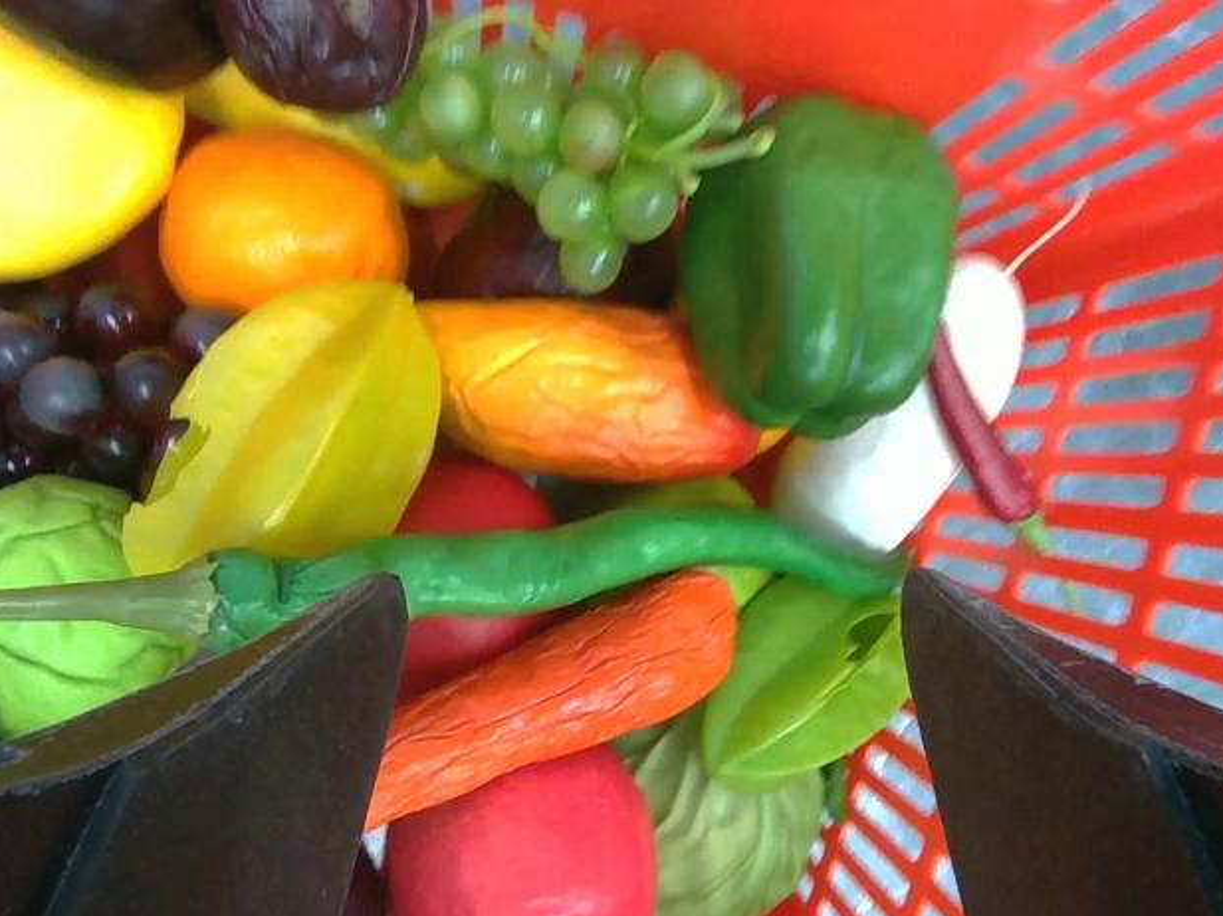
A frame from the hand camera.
> the green pepper @ <819, 223> how wide
[inches] Digits only.
2.9
